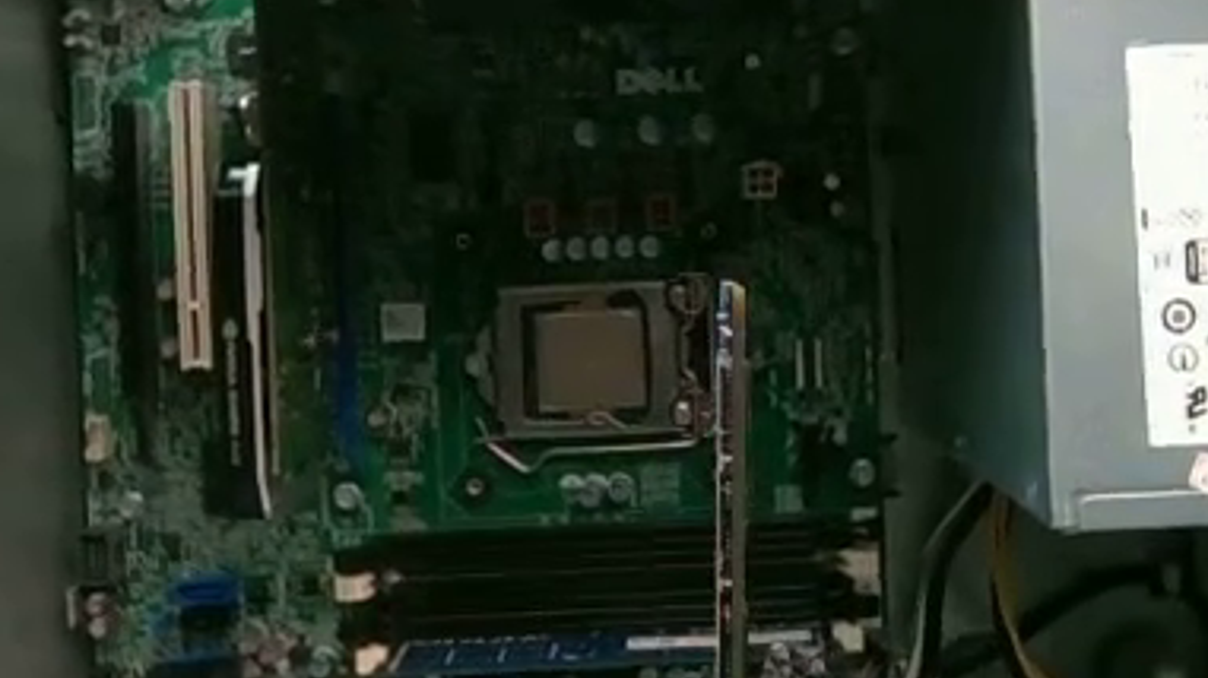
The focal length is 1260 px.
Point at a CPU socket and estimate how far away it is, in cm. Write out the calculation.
Location: (588, 356)
Edge pixels: (496, 359), (686, 359)
Size in pixels = 686 - 496 = 190 px
True size: about 5.7 cm
Depth = focal length * true size / size in pixels = 1260 * 5.7 / 190 = 37.8 cm
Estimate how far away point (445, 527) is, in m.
0.383
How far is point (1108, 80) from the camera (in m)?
0.243
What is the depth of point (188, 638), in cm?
37.9
